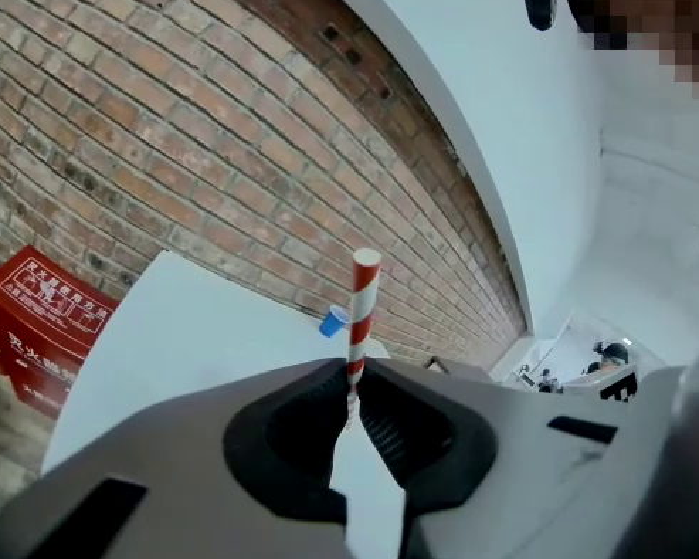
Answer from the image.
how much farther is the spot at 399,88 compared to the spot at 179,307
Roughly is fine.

Relative to the camera, the spot at 399,88 is deeper than the spot at 179,307 by 8 centimetres.

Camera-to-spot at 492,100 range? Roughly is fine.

The spot at 492,100 is at a depth of 40 centimetres.

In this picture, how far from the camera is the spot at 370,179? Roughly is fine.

The z-distance from the camera to the spot at 370,179 is 55 centimetres.

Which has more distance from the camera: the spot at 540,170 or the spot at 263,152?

Of the spot at 263,152 and the spot at 540,170, the one farther from the camera is the spot at 540,170.

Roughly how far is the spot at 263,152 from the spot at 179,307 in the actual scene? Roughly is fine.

Measured point to point, the spot at 263,152 and the spot at 179,307 are 37 centimetres apart.

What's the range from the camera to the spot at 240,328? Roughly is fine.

Along the camera's viewing axis, the spot at 240,328 is 44 centimetres out.

